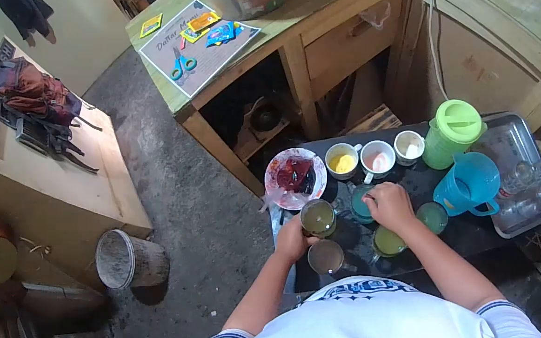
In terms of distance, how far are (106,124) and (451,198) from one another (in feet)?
8.388

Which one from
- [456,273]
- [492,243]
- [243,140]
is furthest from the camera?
[243,140]

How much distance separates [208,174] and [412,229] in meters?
1.469

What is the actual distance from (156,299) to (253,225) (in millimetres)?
871

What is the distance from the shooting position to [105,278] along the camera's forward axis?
1398 millimetres

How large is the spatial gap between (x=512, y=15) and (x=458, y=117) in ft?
1.188

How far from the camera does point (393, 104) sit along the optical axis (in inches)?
48.34

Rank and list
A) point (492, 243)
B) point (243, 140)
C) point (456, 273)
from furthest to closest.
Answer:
point (243, 140) → point (492, 243) → point (456, 273)

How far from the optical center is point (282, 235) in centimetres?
63.6

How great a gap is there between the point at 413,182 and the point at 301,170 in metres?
0.303

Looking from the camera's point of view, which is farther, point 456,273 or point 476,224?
point 476,224

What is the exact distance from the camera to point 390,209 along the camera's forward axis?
49.7 centimetres

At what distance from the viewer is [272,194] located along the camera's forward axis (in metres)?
0.721

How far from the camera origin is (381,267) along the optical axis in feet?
2.098

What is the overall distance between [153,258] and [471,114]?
64.36 inches

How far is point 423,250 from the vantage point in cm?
44.2

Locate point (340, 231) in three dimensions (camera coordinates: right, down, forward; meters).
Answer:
(0.177, 0.161, 0.715)

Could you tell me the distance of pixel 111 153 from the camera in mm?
1957

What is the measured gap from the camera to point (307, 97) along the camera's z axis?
2.789 ft

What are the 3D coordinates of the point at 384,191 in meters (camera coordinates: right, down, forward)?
(0.212, 0.043, 0.504)

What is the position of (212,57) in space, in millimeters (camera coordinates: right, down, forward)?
(-137, -243, 600)
